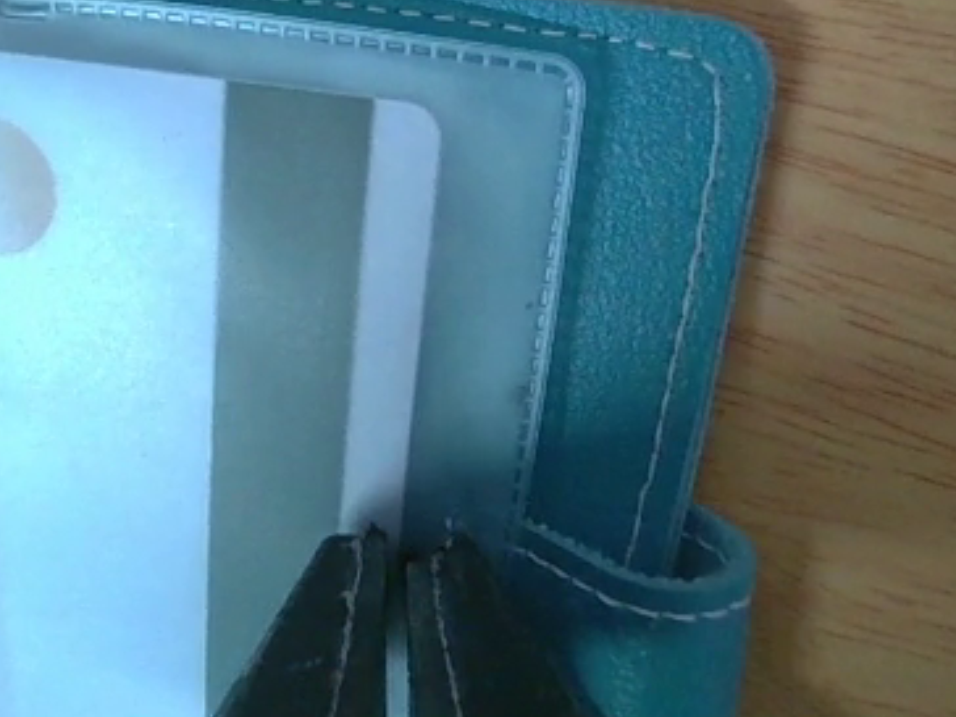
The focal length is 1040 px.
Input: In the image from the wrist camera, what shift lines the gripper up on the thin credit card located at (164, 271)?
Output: Left by 0.021 meters, then up by 0.029 meters
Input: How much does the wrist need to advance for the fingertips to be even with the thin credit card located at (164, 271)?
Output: 0.008 meters
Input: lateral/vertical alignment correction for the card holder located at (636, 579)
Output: Right by 0.019 meters, then up by 0.010 meters
